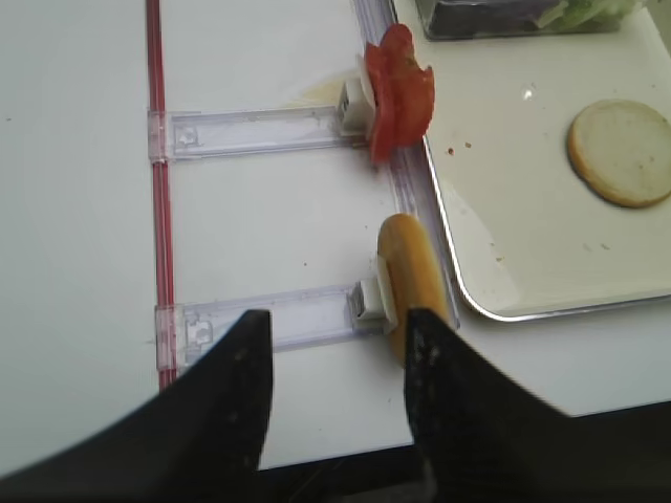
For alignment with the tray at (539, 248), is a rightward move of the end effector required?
yes
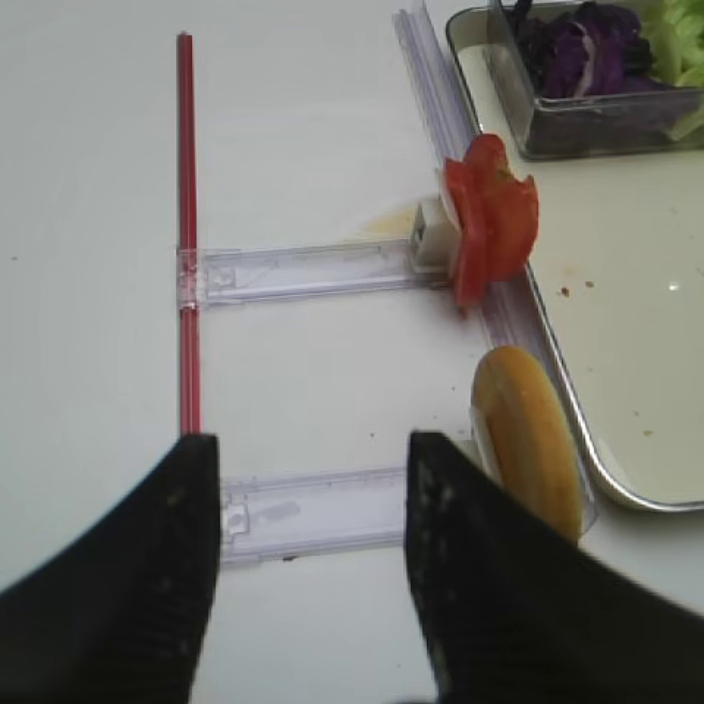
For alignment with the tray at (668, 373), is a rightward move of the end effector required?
yes
